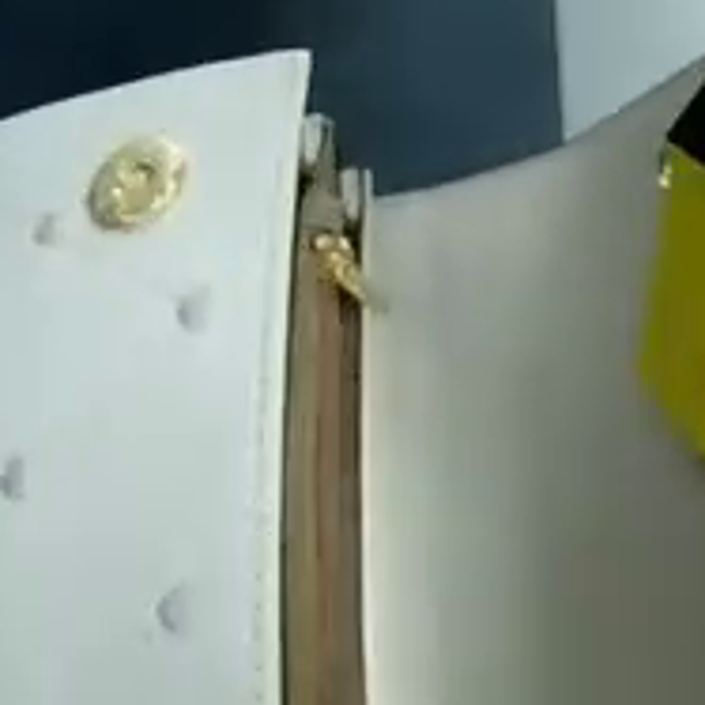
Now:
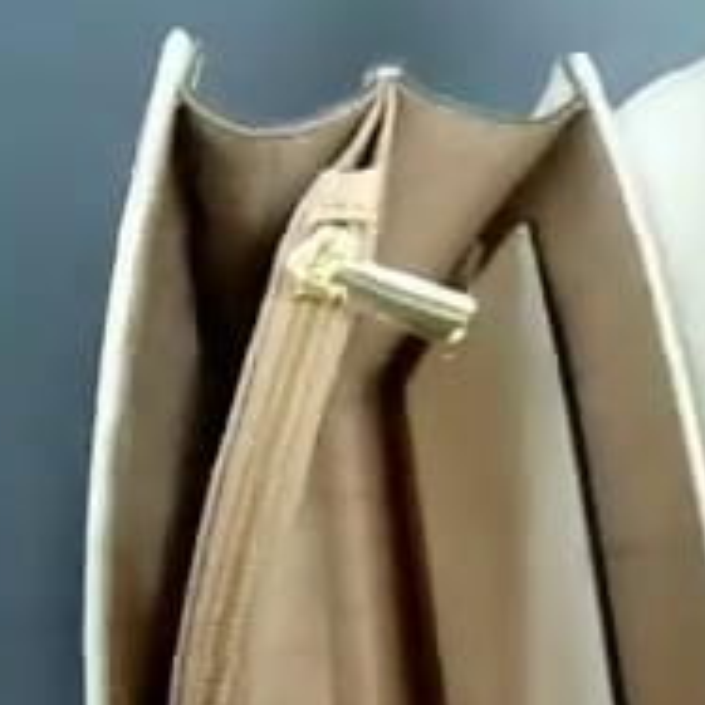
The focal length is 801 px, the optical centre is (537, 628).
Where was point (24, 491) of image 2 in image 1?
out of view
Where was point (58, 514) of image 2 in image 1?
out of view
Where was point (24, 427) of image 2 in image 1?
out of view
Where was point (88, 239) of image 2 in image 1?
out of view
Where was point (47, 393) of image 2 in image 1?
out of view
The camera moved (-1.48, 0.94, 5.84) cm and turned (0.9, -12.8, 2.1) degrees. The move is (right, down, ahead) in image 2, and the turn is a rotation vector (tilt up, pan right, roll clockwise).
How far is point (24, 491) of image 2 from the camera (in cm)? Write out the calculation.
Same point in image 1: out of view, so can't triangulate
Depth ≈ 16.1 cm
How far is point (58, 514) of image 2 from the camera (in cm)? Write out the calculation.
Same point in image 1: out of view, so can't triangulate
Depth ≈ 16.5 cm
